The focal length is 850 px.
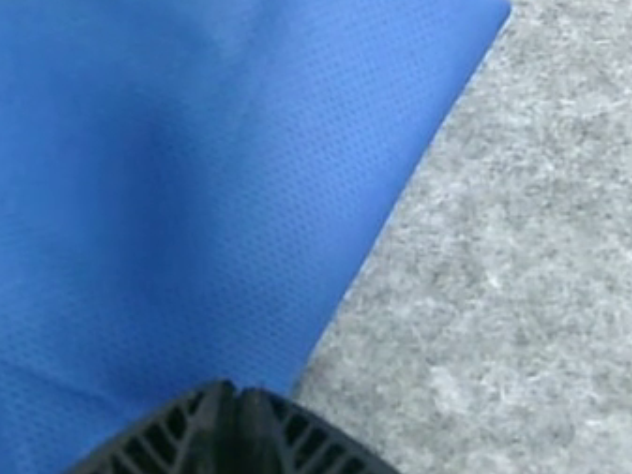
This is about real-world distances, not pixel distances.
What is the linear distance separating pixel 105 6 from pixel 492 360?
0.100m

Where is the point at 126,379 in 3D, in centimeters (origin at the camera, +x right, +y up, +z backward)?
(-3.1, -2.3, -13.7)

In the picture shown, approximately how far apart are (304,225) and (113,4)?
54 millimetres

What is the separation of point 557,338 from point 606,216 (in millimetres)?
29

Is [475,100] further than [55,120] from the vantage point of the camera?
Yes

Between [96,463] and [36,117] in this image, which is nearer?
[96,463]

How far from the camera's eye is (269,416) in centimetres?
11.6

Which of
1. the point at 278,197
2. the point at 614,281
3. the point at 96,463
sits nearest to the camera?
the point at 96,463

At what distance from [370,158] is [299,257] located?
0.071ft

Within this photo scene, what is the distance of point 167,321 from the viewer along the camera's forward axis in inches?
5.47

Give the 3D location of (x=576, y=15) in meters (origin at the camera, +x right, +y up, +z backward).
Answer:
(0.060, 0.051, -0.196)

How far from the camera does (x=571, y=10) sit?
0.646 feet

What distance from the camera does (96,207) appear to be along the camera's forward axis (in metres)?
0.145

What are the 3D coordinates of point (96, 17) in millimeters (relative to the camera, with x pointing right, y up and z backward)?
(-39, 39, -153)

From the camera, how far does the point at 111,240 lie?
14.3 centimetres

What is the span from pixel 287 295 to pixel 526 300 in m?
0.058

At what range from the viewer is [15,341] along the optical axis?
13.7 cm

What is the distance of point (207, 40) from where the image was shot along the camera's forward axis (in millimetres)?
149

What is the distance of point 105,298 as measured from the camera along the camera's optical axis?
141mm

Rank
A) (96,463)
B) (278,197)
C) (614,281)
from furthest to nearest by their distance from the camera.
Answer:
(614,281) > (278,197) > (96,463)

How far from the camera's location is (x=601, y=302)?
17.2 centimetres

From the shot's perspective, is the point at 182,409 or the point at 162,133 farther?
the point at 162,133

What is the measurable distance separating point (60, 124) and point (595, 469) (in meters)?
0.117
